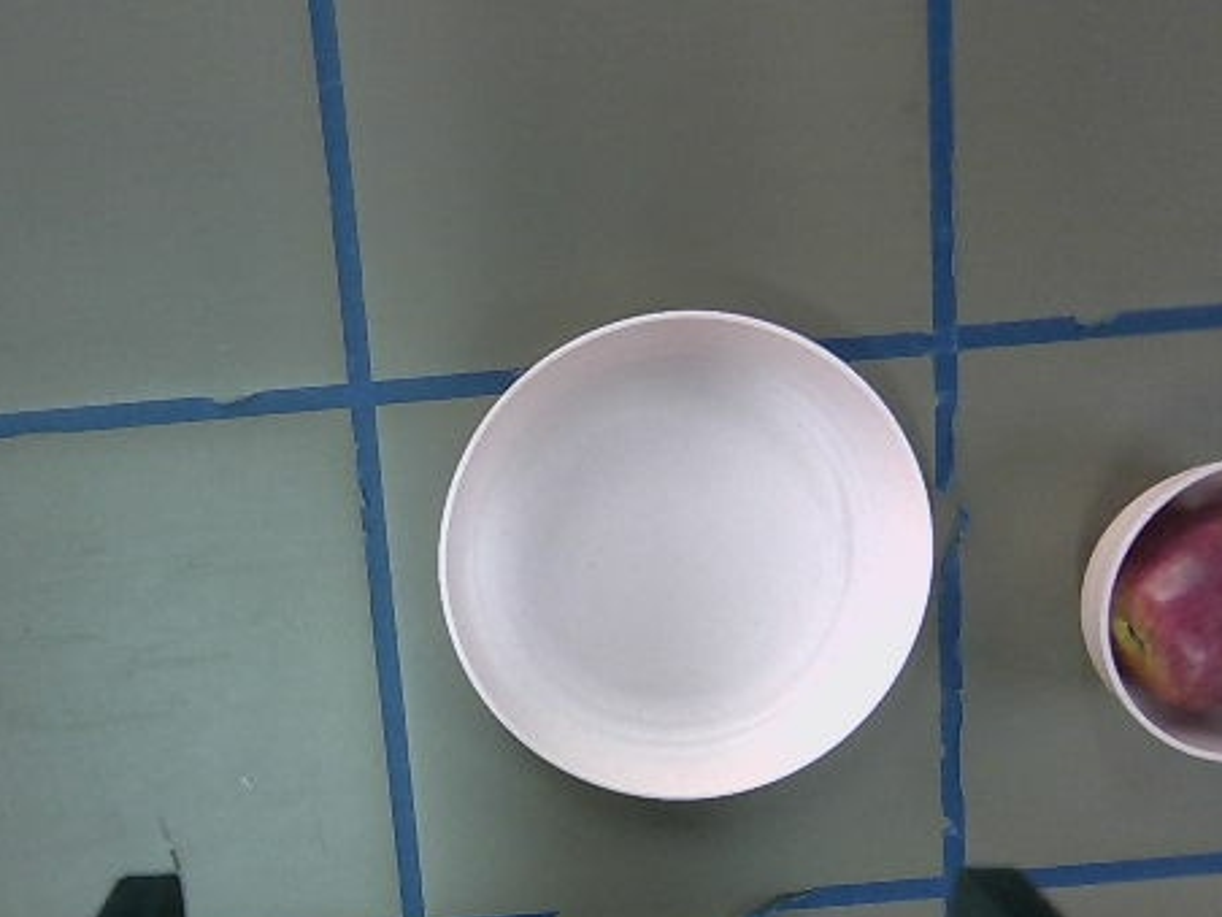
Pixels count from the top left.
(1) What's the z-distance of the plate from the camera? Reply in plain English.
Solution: Roughly 522 mm.
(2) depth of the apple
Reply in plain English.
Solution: I'd say 469 mm.
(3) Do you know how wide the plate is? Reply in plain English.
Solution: Something like 195 mm.
